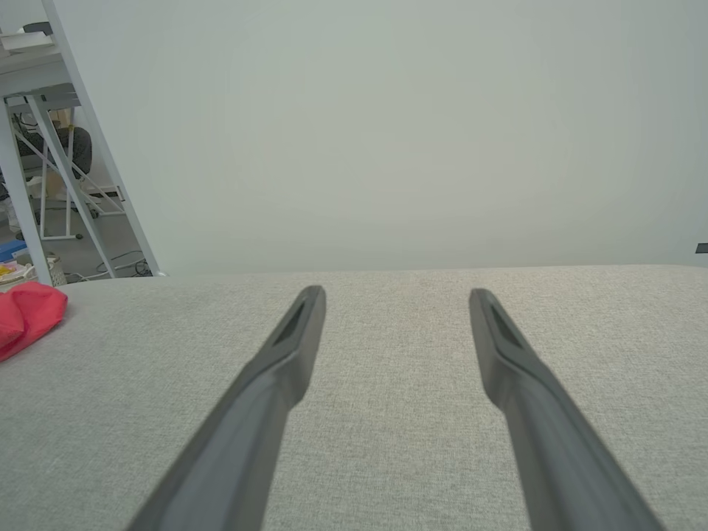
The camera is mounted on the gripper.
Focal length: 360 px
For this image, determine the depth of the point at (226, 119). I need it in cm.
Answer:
69.5 centimeters
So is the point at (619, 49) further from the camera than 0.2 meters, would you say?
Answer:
Yep
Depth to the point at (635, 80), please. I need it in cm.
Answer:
49.8 centimeters
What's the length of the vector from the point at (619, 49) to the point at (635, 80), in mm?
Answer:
52 millimeters
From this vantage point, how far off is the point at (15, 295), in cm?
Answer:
46.4 centimeters
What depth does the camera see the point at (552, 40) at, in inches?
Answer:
19.9 inches
